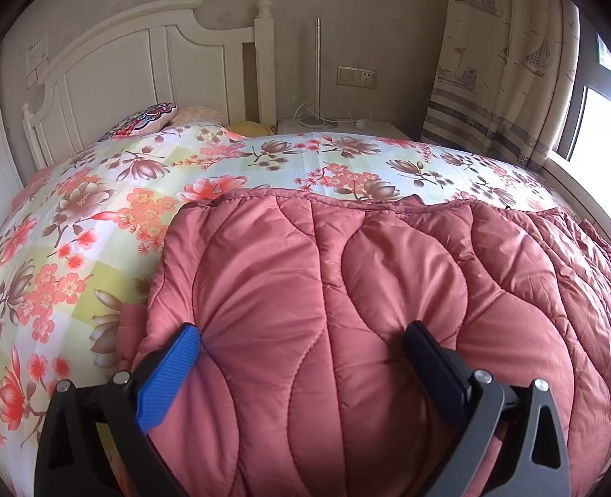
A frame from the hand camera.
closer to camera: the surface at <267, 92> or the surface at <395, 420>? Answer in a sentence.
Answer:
Between the surface at <267, 92> and the surface at <395, 420>, the one more in the foreground is the surface at <395, 420>.
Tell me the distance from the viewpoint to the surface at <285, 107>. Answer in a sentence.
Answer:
The surface at <285, 107> has a depth from the camera of 38.5 in.
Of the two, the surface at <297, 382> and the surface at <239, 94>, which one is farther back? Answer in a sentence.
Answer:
Of the surface at <297, 382> and the surface at <239, 94>, the more remote from the camera is the surface at <239, 94>.
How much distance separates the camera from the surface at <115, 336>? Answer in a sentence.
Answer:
The surface at <115, 336> lies at roughly 5.4 in from the camera.
